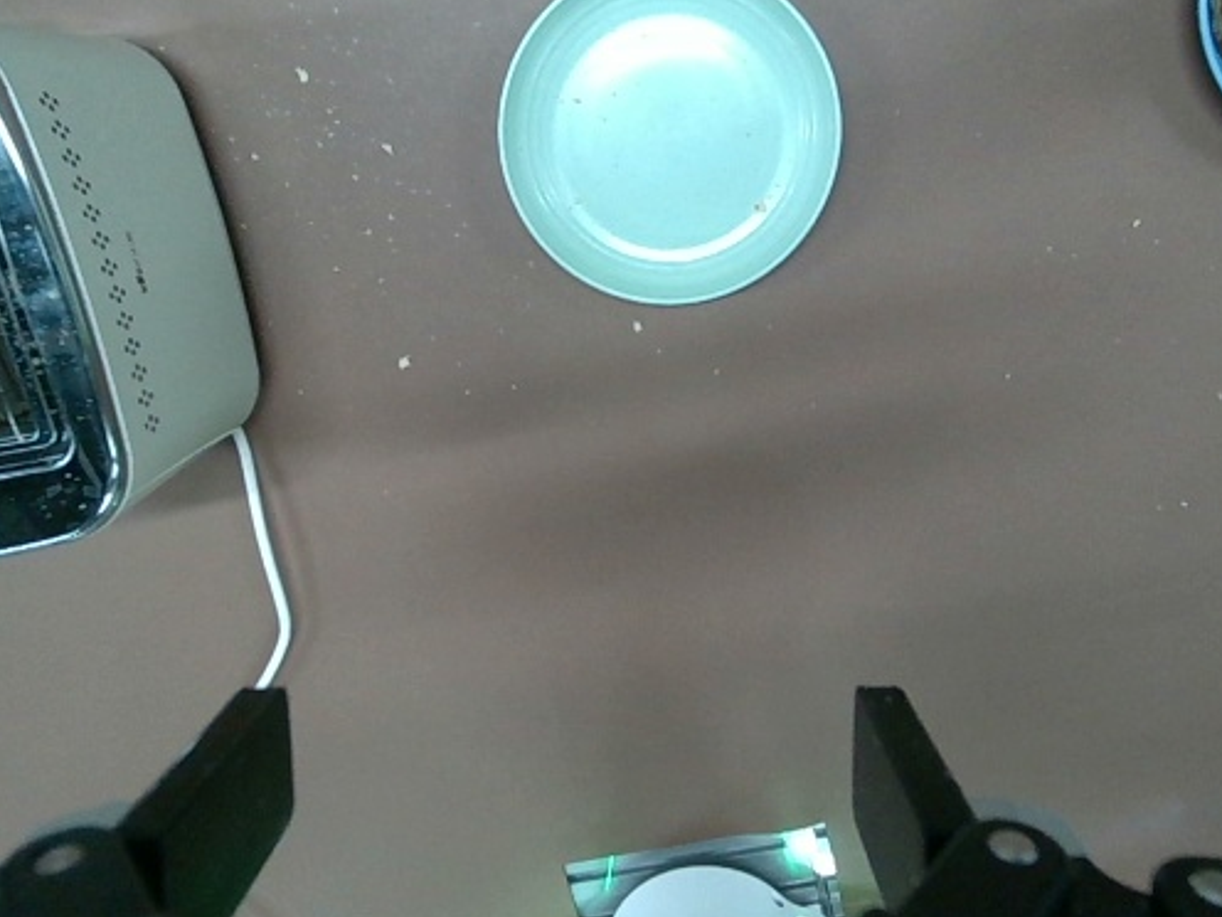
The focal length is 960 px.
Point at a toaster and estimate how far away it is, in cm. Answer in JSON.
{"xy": [23, 168], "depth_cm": 41.1}
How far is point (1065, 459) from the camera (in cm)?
61.9
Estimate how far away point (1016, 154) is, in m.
0.573
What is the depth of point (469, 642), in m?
0.660
